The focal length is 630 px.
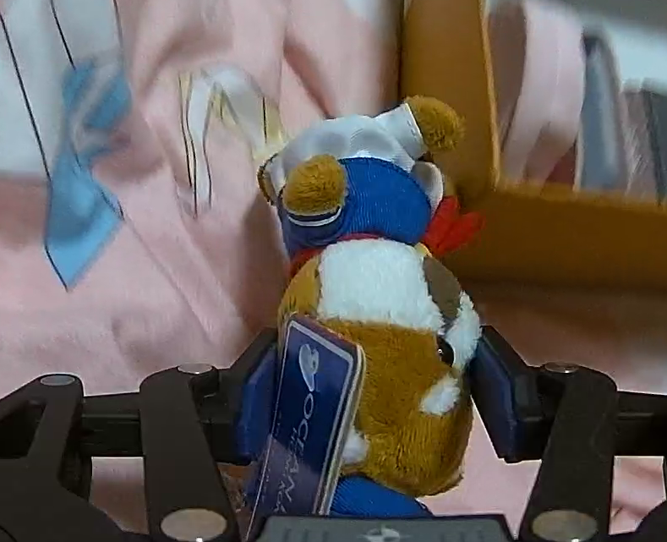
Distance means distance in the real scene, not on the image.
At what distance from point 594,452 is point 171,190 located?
18.0 cm

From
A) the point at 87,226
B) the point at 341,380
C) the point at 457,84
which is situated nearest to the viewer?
the point at 341,380

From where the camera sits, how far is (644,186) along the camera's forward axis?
0.24 m

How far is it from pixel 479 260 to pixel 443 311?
0.12 meters

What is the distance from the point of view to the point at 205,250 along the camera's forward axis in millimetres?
228

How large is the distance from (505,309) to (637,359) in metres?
0.08

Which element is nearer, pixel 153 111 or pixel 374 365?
pixel 374 365

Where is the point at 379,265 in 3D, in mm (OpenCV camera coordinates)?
(11, -1, 141)

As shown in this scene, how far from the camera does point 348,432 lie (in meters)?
0.12

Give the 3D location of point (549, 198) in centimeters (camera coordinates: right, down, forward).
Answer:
(7.0, -2.3, 19.2)

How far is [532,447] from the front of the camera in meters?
0.10

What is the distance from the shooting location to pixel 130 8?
0.678 feet

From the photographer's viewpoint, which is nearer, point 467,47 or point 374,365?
point 374,365

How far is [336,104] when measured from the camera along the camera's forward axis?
27.8 centimetres

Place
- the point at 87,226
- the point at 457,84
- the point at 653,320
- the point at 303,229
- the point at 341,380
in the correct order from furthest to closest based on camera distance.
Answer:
the point at 653,320 > the point at 457,84 > the point at 87,226 > the point at 303,229 > the point at 341,380

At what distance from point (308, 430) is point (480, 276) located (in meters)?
0.17

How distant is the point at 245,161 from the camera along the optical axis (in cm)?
25.1

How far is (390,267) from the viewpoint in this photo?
141mm

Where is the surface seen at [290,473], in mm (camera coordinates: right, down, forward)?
(-9, 43, 126)

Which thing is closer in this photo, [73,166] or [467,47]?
[73,166]

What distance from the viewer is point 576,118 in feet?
0.68

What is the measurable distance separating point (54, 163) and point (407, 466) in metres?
0.13
